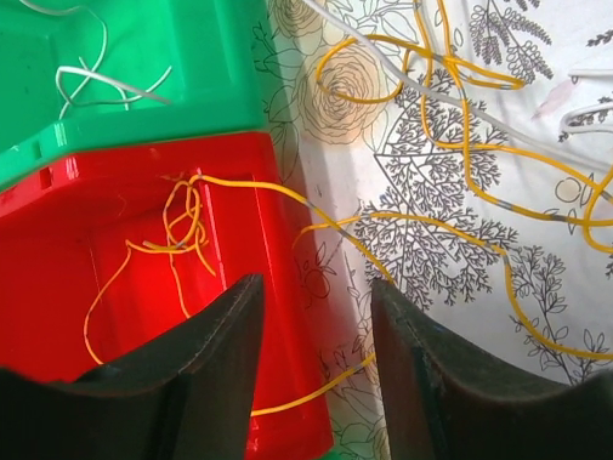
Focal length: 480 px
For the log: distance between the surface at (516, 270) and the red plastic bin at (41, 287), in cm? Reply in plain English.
The surface at (516, 270) and the red plastic bin at (41, 287) sit about 23.8 centimetres from each other.
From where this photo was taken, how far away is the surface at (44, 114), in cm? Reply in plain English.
The camera sees the surface at (44, 114) at a depth of 27.9 centimetres.
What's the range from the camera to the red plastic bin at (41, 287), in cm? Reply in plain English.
The distance from the camera to the red plastic bin at (41, 287) is 26.0 centimetres.
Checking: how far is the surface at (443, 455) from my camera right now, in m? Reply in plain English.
Seen from the camera, the surface at (443, 455) lies at a depth of 0.063 metres.
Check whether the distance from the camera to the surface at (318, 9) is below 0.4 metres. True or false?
true
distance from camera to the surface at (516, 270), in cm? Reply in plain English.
The surface at (516, 270) lies at roughly 15.4 centimetres from the camera.
